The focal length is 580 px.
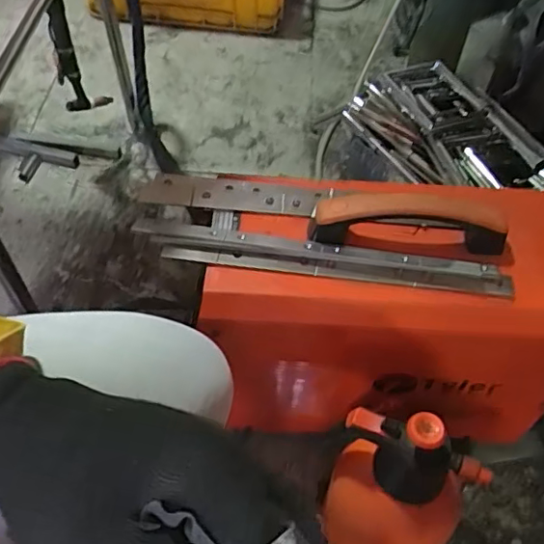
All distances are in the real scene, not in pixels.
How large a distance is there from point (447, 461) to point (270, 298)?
0.225 metres

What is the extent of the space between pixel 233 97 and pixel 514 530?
3.466ft

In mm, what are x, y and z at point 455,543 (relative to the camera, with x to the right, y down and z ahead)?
(251, 370, 791)

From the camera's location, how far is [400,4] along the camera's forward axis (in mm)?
1418

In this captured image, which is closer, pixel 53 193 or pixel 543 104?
pixel 543 104

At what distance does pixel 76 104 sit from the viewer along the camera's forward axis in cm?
109.2

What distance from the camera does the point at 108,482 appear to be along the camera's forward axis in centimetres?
22.0

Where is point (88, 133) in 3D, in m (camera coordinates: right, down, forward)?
(-0.418, -0.315, 1.320)

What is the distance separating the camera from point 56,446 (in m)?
0.230

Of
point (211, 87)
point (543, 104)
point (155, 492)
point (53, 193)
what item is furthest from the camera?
point (211, 87)

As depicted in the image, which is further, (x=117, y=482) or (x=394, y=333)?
(x=394, y=333)

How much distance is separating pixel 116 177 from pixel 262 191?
0.633 meters

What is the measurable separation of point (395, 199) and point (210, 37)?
1167mm

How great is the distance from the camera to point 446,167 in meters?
0.916

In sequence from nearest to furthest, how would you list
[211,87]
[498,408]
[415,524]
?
1. [415,524]
2. [498,408]
3. [211,87]

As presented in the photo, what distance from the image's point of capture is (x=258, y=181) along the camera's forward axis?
66.0cm

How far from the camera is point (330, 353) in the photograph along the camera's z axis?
0.631 m

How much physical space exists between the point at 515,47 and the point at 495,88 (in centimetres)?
7.3

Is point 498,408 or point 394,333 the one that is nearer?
point 394,333

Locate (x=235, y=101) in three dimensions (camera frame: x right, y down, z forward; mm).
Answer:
(-86, -405, 1379)

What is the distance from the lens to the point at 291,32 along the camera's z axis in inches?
65.62

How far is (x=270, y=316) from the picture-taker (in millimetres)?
589

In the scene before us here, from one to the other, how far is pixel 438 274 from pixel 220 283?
220 mm
